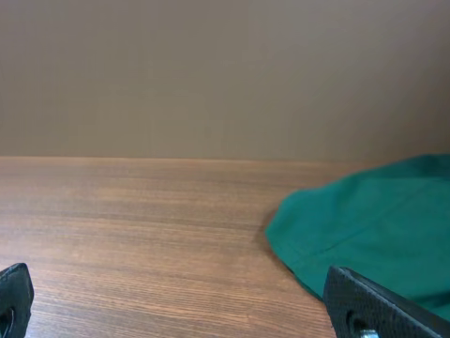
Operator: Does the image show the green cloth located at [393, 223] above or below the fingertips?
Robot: above
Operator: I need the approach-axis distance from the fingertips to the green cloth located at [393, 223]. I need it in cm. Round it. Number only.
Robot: 21
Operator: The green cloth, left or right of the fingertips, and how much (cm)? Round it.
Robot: right 23
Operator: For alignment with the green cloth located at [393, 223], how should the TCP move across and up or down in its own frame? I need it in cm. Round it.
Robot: right 23; down 13
